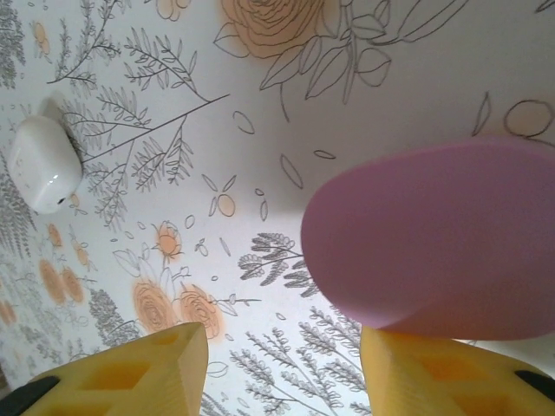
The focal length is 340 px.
If the two vertical halves of the frame changed places, would the white case seen at column 43, row 165 be found to the right of the centre line?
=> yes
If the photo were flipped vertically, which side would the white case seen at column 43, row 165 be on, right or left?
=> left
Within the frame, could more equal-width items be lined up side by side to the right of the pink pebble-like charging case seen at column 434, row 243 than to its left?
=> no
